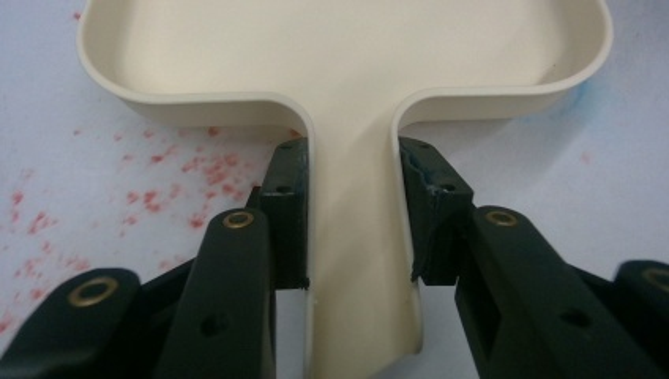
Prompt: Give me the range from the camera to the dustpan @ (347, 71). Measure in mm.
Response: 129 mm

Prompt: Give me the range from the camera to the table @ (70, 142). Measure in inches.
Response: 5.5 in

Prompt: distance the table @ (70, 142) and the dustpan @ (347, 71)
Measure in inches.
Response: 4.6 in

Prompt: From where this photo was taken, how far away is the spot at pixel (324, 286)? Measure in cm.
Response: 9.8 cm

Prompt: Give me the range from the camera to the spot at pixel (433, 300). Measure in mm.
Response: 118 mm

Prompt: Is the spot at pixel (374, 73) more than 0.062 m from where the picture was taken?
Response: Yes

